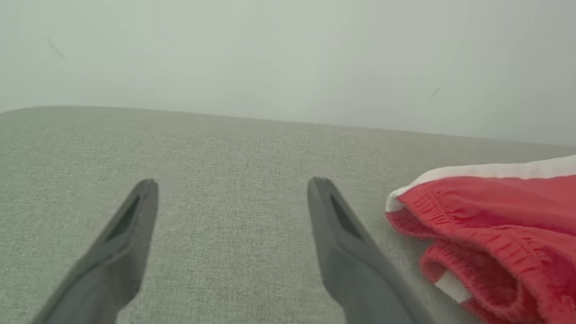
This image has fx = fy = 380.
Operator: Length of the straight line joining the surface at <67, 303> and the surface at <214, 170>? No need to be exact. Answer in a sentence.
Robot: That's roughly 26 centimeters.
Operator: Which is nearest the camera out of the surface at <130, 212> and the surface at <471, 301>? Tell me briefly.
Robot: The surface at <130, 212>.
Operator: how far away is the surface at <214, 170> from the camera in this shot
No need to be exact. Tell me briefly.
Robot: Maybe 32 centimeters.
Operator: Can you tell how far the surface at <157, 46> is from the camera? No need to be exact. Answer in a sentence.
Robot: It's 56 centimeters away.
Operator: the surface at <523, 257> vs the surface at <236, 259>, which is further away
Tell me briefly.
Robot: the surface at <236, 259>
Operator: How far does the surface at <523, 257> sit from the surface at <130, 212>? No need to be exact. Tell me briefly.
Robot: approx 19 centimeters
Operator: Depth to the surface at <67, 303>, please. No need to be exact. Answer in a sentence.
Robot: It's about 6 centimeters away.
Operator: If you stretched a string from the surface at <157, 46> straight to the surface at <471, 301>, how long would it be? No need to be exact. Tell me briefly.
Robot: Around 52 centimeters.
